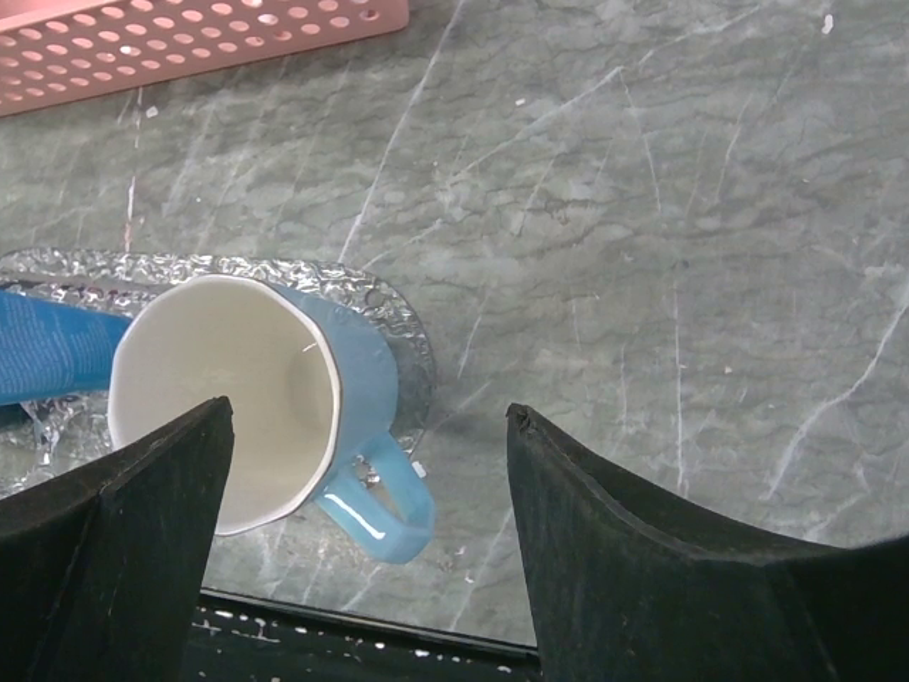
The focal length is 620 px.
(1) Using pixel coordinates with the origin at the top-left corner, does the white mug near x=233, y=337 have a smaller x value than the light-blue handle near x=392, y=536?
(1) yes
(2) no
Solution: 1
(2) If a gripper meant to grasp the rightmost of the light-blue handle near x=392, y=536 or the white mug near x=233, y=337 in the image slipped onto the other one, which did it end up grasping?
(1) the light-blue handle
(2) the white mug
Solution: 2
